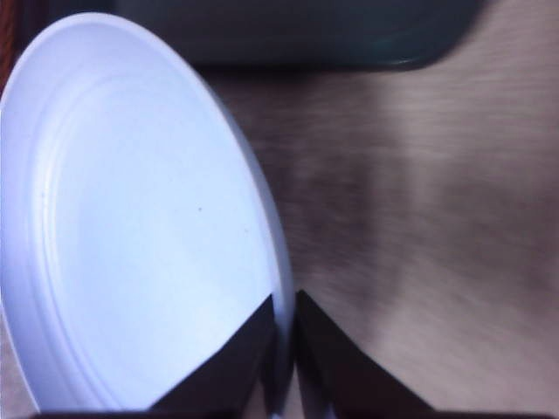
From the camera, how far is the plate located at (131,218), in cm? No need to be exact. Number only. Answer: 17
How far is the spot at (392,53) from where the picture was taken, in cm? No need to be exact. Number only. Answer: 14
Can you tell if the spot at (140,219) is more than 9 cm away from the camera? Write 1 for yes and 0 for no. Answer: 1
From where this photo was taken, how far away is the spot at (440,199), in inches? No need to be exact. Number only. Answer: 5
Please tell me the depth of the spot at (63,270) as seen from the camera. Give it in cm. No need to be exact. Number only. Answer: 21
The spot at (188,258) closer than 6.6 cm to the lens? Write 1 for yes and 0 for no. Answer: 0
